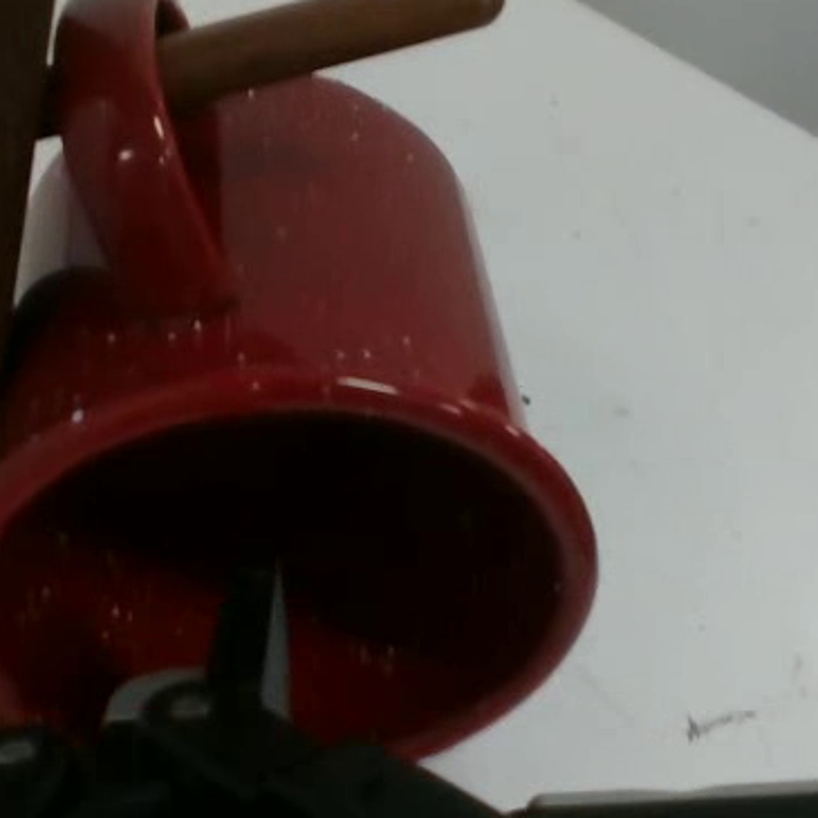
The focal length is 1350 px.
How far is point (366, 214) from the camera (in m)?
0.210
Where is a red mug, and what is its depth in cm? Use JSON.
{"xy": [261, 373], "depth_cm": 17.6}
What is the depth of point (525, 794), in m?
0.298
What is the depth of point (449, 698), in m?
0.231
